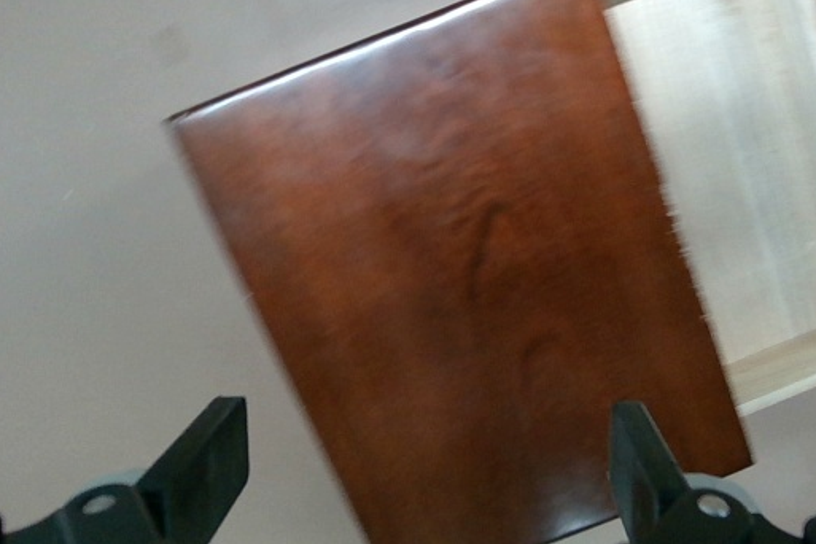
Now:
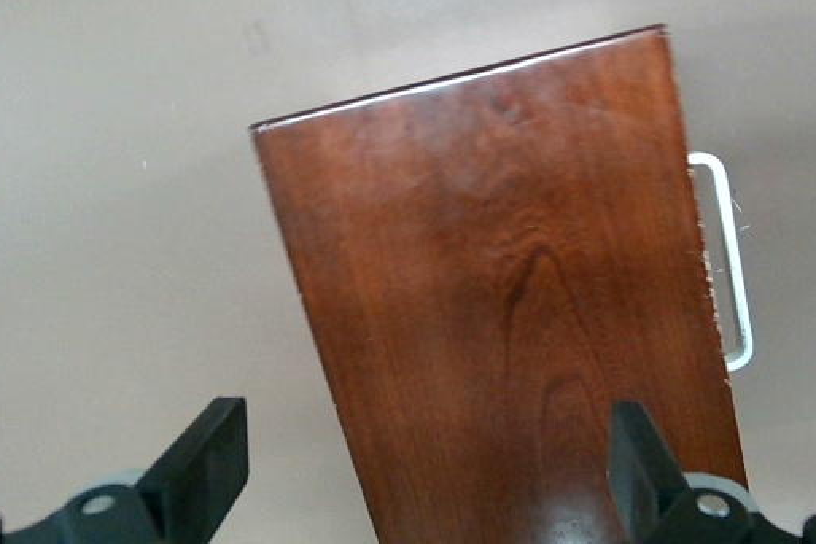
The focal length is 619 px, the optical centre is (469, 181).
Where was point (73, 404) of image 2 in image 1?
[25, 466]
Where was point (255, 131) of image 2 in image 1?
[173, 123]
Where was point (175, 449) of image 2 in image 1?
on the gripper
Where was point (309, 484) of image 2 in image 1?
[296, 507]
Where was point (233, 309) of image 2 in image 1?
[187, 335]
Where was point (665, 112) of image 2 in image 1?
[602, 45]
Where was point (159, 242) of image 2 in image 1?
[97, 275]
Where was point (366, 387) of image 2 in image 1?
[332, 383]
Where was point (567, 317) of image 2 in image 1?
[532, 275]
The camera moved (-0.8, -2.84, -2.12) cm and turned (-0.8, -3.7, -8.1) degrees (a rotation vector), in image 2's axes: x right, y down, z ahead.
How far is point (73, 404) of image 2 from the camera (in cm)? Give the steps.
Same point in image 1: (25, 466)
Lens distortion: small
Corrected for the turn = (25, 466) rotated by (0.8, 3.7, 8.1) degrees = (52, 384)
Disparity in x = 52 − 73 = -21 px
Pixels from centre = 52 − 469 = -417 px
Depth = (focal length × move right − pixels from centre × move ahead) ÷ disparity = (619 × (-0.8) − (-417) × (-2.12)) ÷ (-21) = (-495.2 − 884.04) ÷ (-21) = -1379.24 ÷ (-21) = 65.7 cm
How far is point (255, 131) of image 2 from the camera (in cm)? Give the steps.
Same point in image 1: (173, 123)
Lens distortion: small
Corrected for the turn = (173, 123) rotated by (0.8, 3.7, 8.1) degrees = (231, 79)
Disparity in y = 79 − 131 = -52 px
Pixels from centre = 79 − 181 = -102 px
Depth = (focal length × move down − pixels from centre × move ahead) ÷ disparity = (619 × (-2.84) − (-102) × (-2.12)) ÷ (-52) = (-1757.96 − 216.24) ÷ (-52) = -1974.2 ÷ (-52) = 38.0 cm
